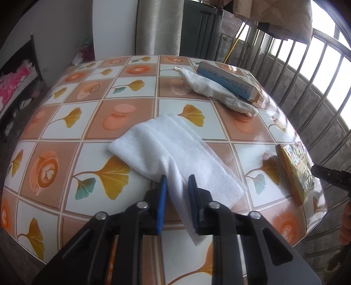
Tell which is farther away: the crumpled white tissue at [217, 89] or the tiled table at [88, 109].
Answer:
The crumpled white tissue is farther.
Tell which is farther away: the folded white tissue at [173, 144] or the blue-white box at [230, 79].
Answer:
The blue-white box is farther.
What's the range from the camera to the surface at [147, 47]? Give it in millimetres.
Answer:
I'd estimate 566 millimetres.
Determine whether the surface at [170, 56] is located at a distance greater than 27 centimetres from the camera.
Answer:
Yep.
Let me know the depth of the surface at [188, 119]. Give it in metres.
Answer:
Its depth is about 0.185 metres.
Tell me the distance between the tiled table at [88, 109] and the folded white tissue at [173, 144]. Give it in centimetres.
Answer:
Around 15.3 centimetres, point to point.
